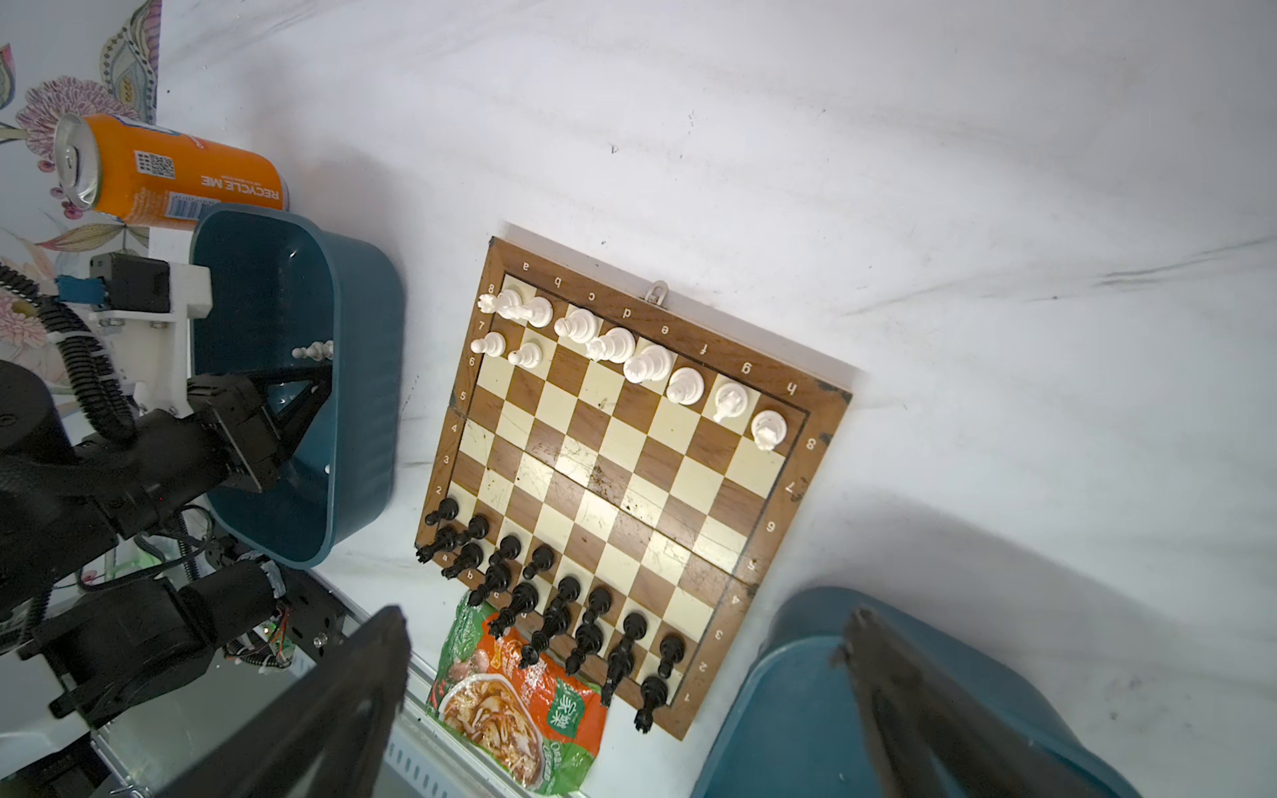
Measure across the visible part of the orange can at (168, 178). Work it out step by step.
Actual size ≈ 6.4 cm
Opposite edges: (156, 226), (181, 133)
Size in pixels = sqrt((181 - 156)^2 + (226 - 133)^2) = 96 px
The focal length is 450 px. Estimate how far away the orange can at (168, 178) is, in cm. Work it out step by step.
Depth = focal length * actual size / size in pixels = 450 * 6.4 / 96 = 30.0 cm
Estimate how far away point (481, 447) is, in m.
0.323
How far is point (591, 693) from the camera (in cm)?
31.9
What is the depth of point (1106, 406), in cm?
20.7
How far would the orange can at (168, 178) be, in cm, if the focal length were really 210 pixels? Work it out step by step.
Depth = focal length * actual size / size in pixels = 210 * 6.4 / 96 = 14.0 cm
